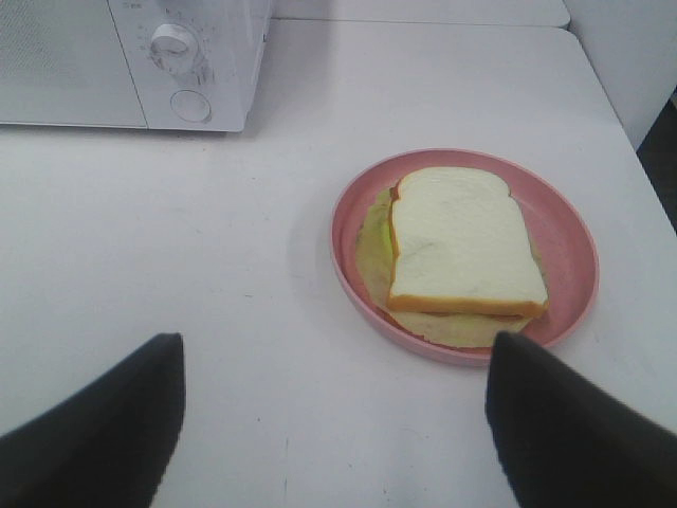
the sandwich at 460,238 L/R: right
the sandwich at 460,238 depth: 39.6 cm
